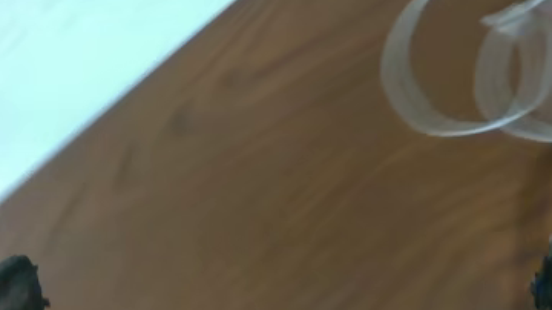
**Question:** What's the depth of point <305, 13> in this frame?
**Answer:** That's 46.0 cm.

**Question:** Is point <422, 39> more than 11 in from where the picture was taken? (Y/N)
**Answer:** Y

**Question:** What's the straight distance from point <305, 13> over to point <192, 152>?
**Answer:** Somewhere around 17.8 cm.

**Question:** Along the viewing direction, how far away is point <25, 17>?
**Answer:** Approximately 43.0 cm.

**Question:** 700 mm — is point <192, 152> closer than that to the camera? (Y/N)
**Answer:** Y

